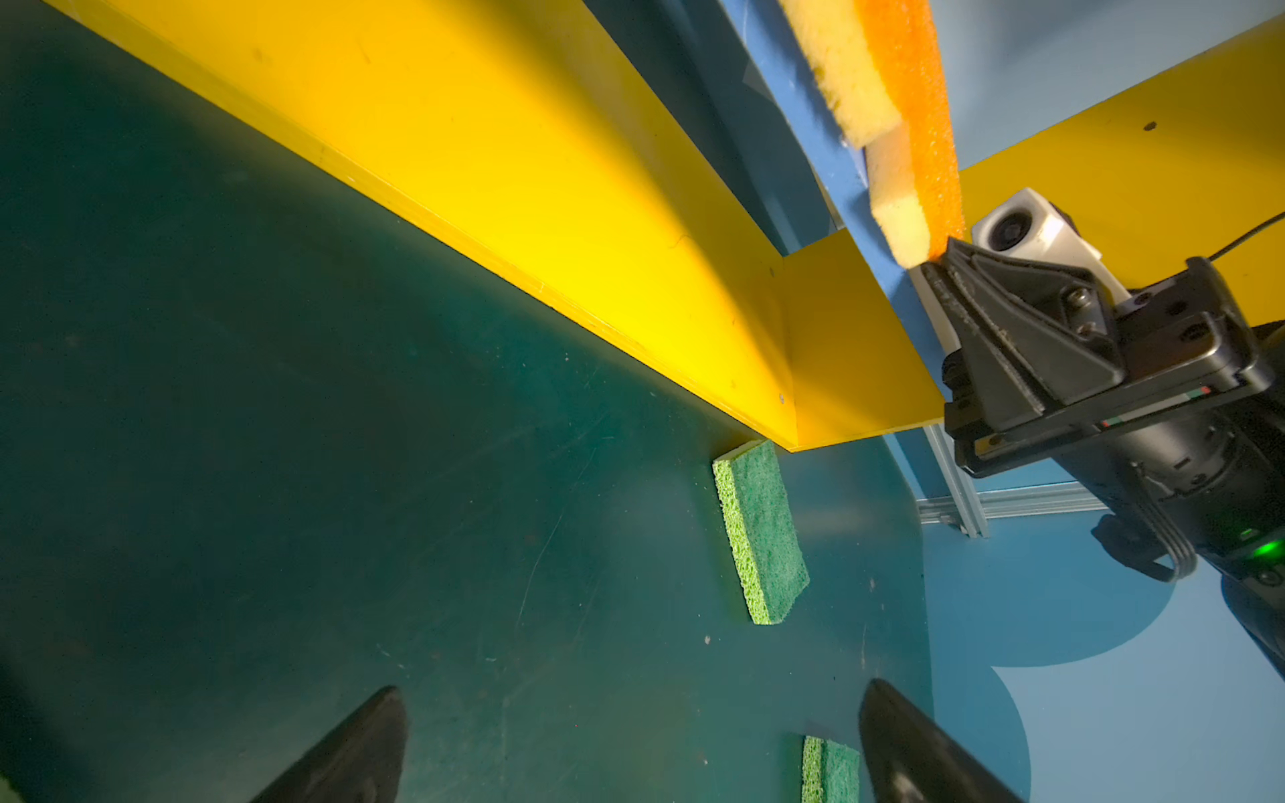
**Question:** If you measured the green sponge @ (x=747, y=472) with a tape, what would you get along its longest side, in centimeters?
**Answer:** Around 11.8cm.

